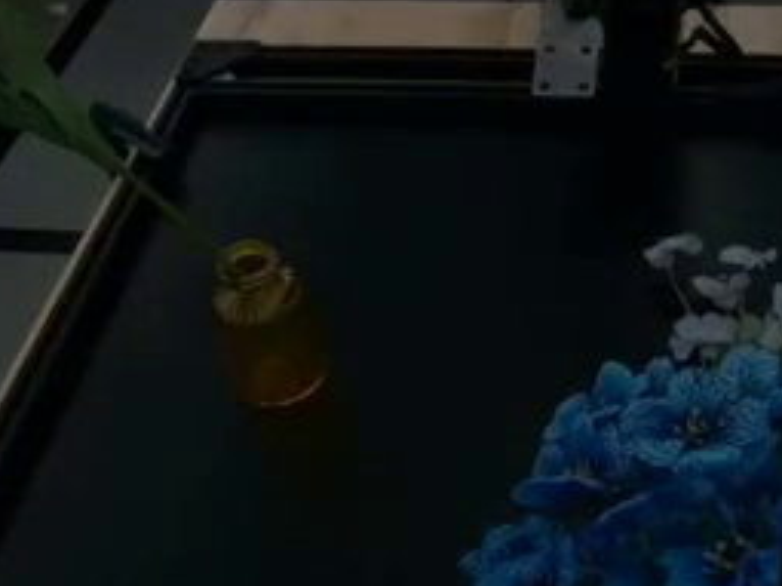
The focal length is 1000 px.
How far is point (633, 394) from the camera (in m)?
0.253
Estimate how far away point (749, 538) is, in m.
0.225
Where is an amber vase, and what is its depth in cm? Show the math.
Location: (271, 342)
Opposite edges: (242, 244), (290, 402)
Apparent size = sqrt((290 - 242)**2 + (402 - 244)**2) = 165 px
True size ~ 10.0 cm
Depth = focal length * true size / apparent size = 1000 * 10.0 / 165 = 60.6 cm
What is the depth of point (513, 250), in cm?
70.5
